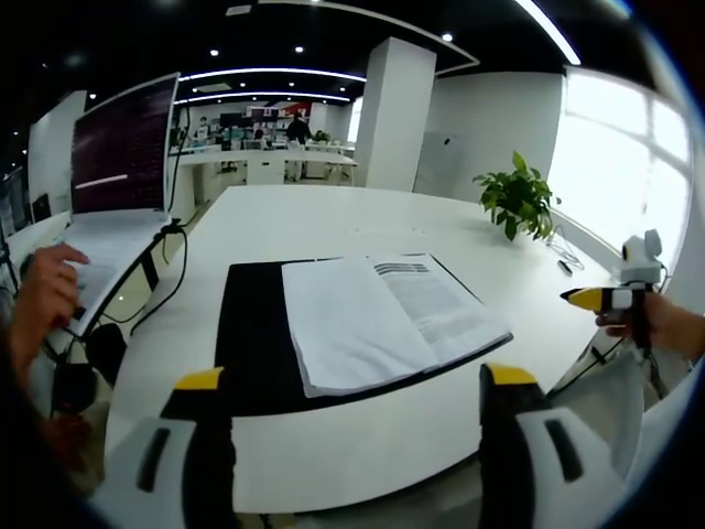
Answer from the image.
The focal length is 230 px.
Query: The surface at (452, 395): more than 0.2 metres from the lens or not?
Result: yes
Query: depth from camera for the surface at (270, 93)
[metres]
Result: 4.93 metres
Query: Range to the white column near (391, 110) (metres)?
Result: 2.43 metres
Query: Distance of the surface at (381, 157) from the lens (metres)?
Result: 2.74 metres
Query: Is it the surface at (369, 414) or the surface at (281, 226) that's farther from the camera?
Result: the surface at (281, 226)
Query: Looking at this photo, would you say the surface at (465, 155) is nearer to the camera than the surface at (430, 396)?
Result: no
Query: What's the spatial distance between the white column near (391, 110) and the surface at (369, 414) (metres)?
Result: 3.08 metres
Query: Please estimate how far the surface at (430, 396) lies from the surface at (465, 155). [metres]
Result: 3.39 metres
